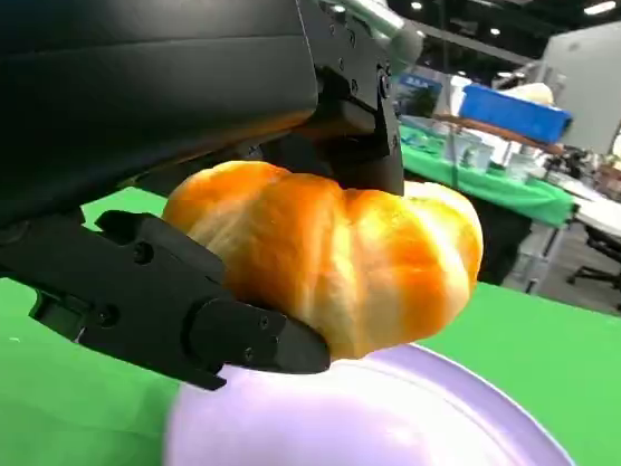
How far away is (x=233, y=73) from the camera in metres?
0.073

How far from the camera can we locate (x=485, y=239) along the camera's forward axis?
955 mm

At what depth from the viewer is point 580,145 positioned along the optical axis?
48.81 inches

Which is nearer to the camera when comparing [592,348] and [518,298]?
[592,348]

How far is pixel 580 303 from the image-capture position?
2.678 m

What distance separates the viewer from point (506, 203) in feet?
2.982

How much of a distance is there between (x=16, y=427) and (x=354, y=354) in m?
0.163

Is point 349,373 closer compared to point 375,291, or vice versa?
point 375,291

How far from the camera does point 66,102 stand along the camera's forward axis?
5.6 centimetres

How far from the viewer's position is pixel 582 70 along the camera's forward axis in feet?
4.240

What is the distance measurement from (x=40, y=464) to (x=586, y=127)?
56.47 inches

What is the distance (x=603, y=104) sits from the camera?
117.6 cm

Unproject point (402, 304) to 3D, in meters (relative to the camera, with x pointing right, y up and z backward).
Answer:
(0.025, -0.020, -0.119)

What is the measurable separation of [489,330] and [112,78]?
41.3 cm

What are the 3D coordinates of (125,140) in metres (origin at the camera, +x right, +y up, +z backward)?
(-0.026, 0.013, -0.062)

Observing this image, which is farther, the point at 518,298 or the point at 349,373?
the point at 518,298

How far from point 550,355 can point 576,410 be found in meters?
0.081

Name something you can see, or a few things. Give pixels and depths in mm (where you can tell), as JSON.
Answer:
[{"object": "bread", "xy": [332, 259]}, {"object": "plate", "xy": [410, 437], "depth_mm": 237}]
